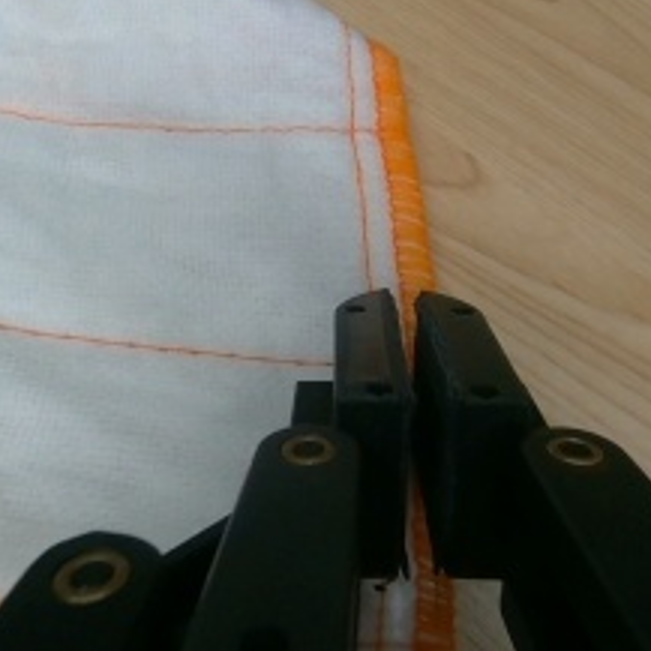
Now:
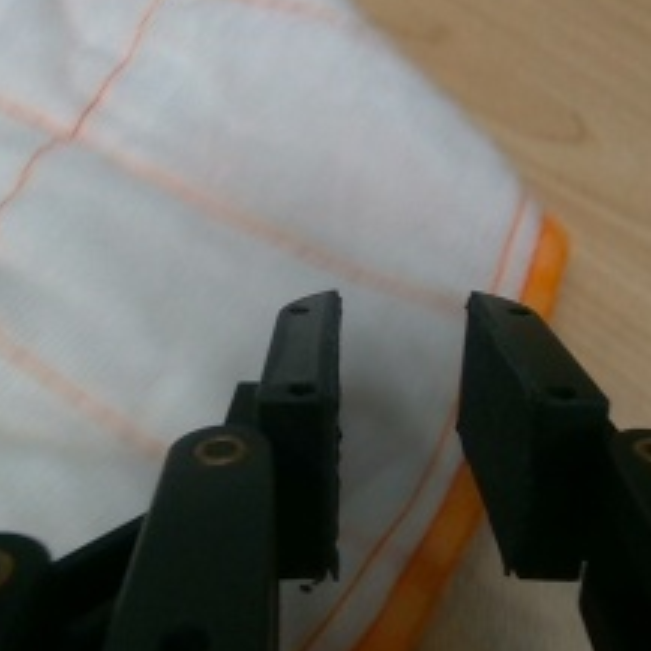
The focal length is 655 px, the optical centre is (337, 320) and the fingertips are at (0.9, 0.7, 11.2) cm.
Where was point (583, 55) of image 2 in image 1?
[482, 87]
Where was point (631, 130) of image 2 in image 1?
[531, 172]
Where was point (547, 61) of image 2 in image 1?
[442, 95]
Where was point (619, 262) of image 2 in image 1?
[511, 326]
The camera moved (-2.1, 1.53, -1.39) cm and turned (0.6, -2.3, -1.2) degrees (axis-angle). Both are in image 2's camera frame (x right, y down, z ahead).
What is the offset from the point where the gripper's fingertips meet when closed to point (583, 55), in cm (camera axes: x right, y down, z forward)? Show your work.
In image 1: (482, 87)
Lens distortion: small
Corrected for the turn = (482, 87) rotated by (-0.6, 2.3, 1.2) degrees = (514, 96)
Shift in x = 514 − 583 = -69 px
Pixels from centre = 514 − 337 = 177 px
Depth = (focal length × move right − pixels from centre × move ahead) ÷ shift = (655 × (-2.1) − 177 × (-1.39)) ÷ (-69) = (-1375.5 − (-246.03)) ÷ (-69) = -1129.47 ÷ (-69) = 16.4 cm
Right of the camera = (x − centre x) × depth ÷ focal length = (583 − 337) × 16.4 ÷ 655 = 6.2 cm
Down from the camera = (y − centre y) × depth ÷ focal length = (55 − 320) × 16.4 ÷ 655 = -6.6 cm
From the fingertips = (right, down, depth) − fingertips = (6.2, -6.6, 16.4) − (0.9, 0.7, 11.2) = (5.3, -7.3, 5.2) cm
Would the fingertips close on that exact spot? no
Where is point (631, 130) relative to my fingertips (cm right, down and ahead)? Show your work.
In image 1: (531, 172)
Lens distortion: small
Corrected for the turn = (531, 172) rotated by (-0.6, 2.3, 1.2) degrees = (563, 182)
Shift in x = 563 − 631 = -68 px
Pixels from centre = 563 − 337 = 226 px
Depth = (focal length × move right − pixels from centre × move ahead) ÷ shift = (655 × (-2.1) − 226 × (-1.39)) ÷ (-68) = (-1375.5 − (-314.14)) ÷ (-68) = -1061.36 ÷ (-68) = 15.6 cm
Right of the camera = (x − centre x) × depth ÷ focal length = (631 − 337) × 15.6 ÷ 655 = 7.0 cm
Down from the camera = (y − centre y) × depth ÷ focal length = (130 − 320) × 15.6 ÷ 655 = -4.5 cm
From the fingertips = (right, down, depth) − fingertips = (7.0, -4.5, 15.6) − (0.9, 0.7, 11.2) = (6.1, -5.2, 4.4) cm
Would the fingertips close on that exact spot? no
